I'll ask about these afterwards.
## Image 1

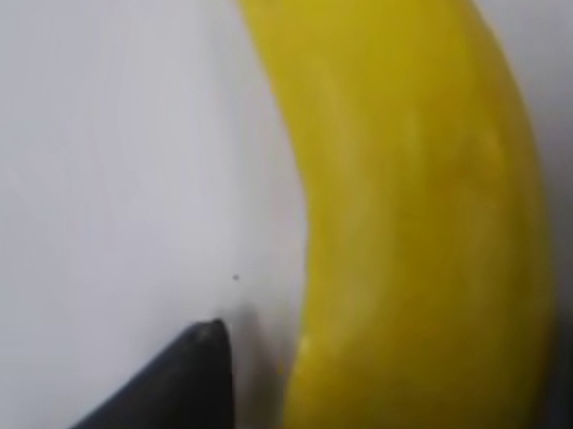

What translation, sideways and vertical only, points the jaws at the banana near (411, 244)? I'd say 0 mm to the right and 33 mm up.
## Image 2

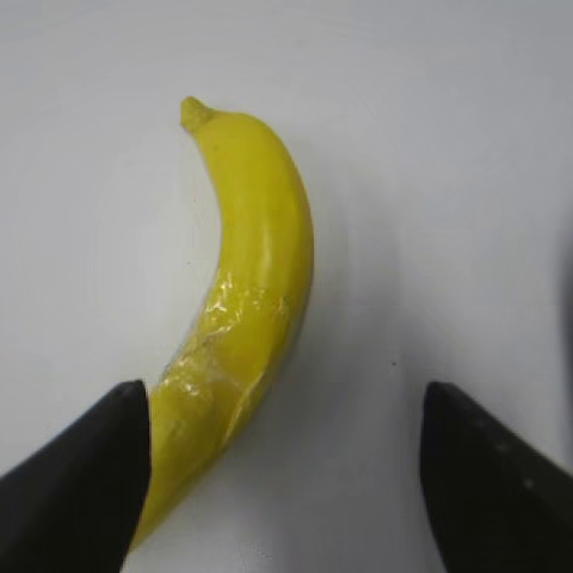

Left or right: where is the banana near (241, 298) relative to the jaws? It's left for the banana near (241, 298).
